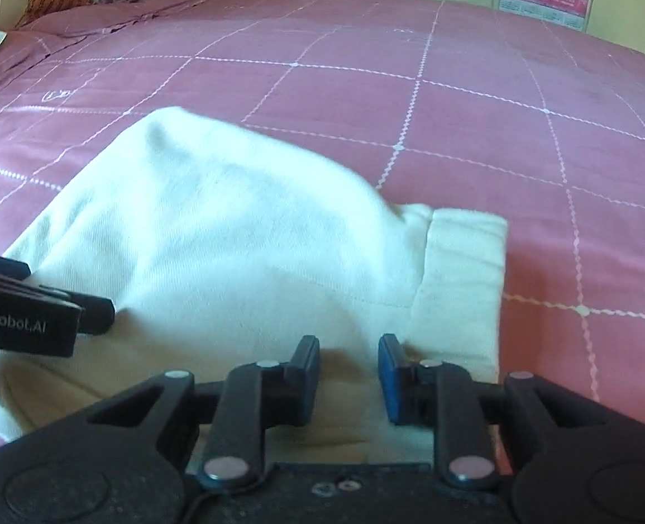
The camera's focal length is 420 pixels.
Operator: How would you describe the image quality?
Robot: Evenly lit but slightly soft
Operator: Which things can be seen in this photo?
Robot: A pale piece of fabric, a pink sheet with white lines, a black gripper, and part of another black device with white lettering.
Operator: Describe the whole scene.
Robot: A pale, rumpled piece of fabric with a stitched edge lies on a pink sheet patterned with crossing white lines. The two black jaws of a gripper reach in from the bottom, and part of another black device with white lettering shows at the left. A bit of yellowish-green background is visible at the top.
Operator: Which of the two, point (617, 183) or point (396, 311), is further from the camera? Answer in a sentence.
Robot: Comparing point (617, 183) with point (396, 311), the object at greater depth is point (617, 183).
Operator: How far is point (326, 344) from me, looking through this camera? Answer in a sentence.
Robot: Looking through the camera, point (326, 344) is about 16.1cm away.
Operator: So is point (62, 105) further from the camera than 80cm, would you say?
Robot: no
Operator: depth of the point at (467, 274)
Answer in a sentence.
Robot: The depth of the point at (467, 274) is 16.5cm.
